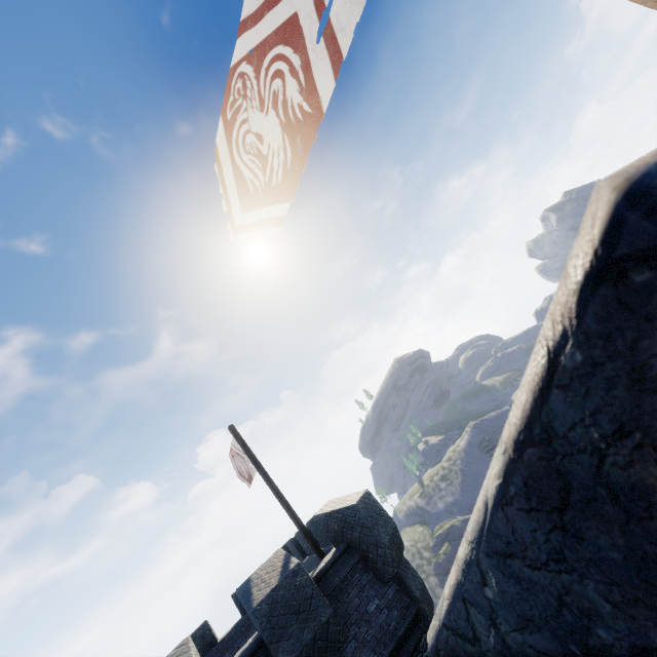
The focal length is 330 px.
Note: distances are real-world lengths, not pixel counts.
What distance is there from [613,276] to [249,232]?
3828mm

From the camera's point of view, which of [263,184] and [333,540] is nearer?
[263,184]

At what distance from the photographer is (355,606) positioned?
7754mm

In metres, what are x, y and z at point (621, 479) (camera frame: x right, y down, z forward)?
(0.31, 0.16, 0.35)

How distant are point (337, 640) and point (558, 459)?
30.6ft

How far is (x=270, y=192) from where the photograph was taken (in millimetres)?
3406

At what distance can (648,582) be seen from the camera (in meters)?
0.38

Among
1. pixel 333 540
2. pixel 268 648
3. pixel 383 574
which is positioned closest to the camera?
pixel 268 648

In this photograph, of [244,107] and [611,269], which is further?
[244,107]

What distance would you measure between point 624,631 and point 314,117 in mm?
3309

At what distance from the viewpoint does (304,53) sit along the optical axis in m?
2.75

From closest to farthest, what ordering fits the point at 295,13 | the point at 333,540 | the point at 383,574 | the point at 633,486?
the point at 633,486, the point at 295,13, the point at 383,574, the point at 333,540

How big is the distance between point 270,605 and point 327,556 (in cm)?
204

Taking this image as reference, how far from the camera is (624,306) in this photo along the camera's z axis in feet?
0.95

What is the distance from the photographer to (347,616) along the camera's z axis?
7.60 metres

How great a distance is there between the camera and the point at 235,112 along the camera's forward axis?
3453mm

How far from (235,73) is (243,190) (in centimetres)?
109

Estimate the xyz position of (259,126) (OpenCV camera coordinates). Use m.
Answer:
(-0.69, -2.02, 3.28)

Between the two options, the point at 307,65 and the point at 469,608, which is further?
the point at 307,65

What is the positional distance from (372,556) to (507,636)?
931cm

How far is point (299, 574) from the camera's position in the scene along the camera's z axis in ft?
24.5

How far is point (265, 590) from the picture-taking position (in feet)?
23.8

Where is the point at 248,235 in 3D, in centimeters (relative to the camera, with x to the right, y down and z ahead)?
(-92, -108, 381)
